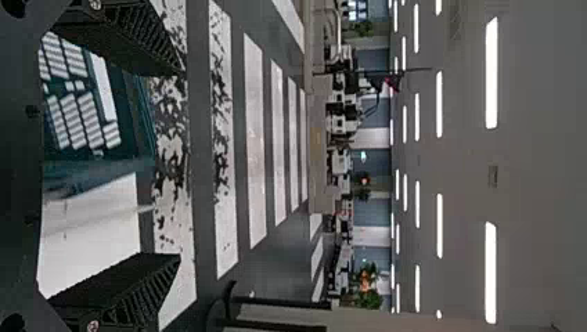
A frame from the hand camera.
Distance of pixel (435, 87) from the lens?
Answer: ~6.22 m
Camera-to-pixel (72, 257) range?
Answer: ~0.43 m
Distance from camera to pixel (233, 80): does it exceed 2 m?
Answer: Yes
Taking depth into account, what's the distance between pixel (72, 257) and pixel (499, 264)?
Answer: ~4.15 m
how much further back is pixel (488, 46) compared to pixel (566, 305)
Answer: ~1.28 m
Tell me if pixel (407, 191) is beyond 4.2 m from the camera.
Answer: Yes
How far away from the viewer does pixel (499, 264) sit?
Answer: ~3.43 m
